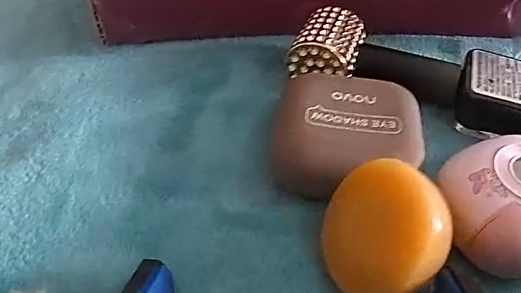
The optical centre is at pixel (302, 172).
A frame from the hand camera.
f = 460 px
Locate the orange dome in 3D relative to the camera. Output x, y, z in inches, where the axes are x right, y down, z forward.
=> (0.8, 0.8, 4.4)
